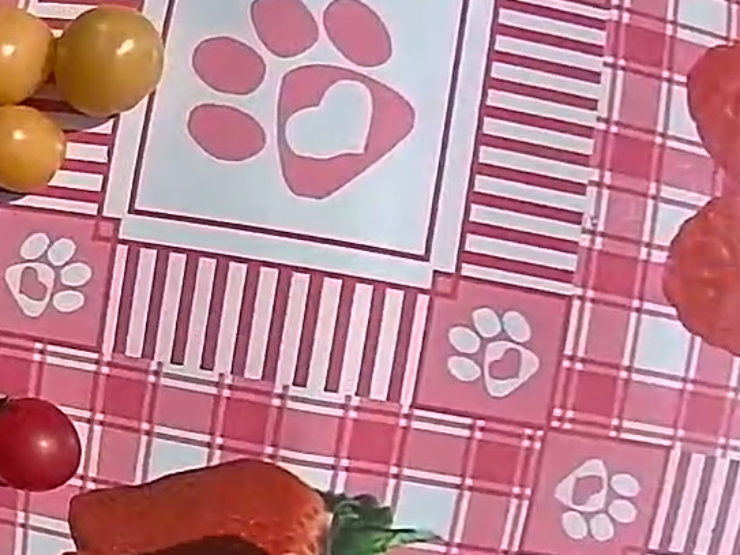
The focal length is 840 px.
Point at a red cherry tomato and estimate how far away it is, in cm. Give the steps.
Position in the image: (32, 449)
Opposite edges: (31, 398), (31, 490)
Apparent span = 490 - 398 = 92 px
True span ~ 2.3 cm
Distance = focal length * true span / apparent span = 840 * 2.3 / 92 = 21.0 cm
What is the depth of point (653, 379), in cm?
21.1
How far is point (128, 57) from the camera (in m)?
0.190
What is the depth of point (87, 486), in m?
0.218
